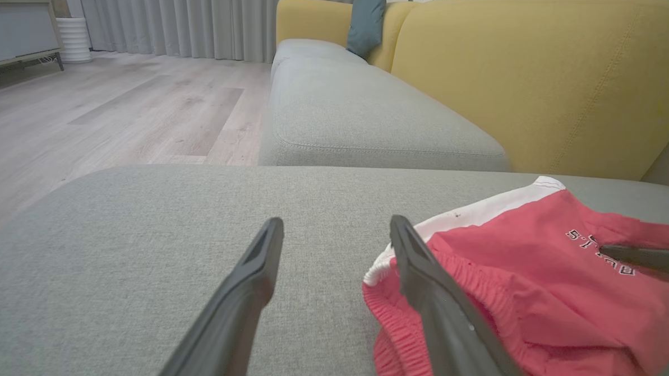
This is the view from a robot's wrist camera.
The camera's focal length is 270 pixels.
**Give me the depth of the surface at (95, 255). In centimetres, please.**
Close to 20.0 centimetres.

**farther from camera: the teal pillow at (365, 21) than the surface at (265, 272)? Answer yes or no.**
yes

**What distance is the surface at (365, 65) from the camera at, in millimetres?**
Depth: 1363 millimetres.

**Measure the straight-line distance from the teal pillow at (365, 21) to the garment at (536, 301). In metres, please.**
1.842 metres or so.

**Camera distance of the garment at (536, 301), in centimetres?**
Close to 13.2 centimetres.

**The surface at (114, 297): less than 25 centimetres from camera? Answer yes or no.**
yes

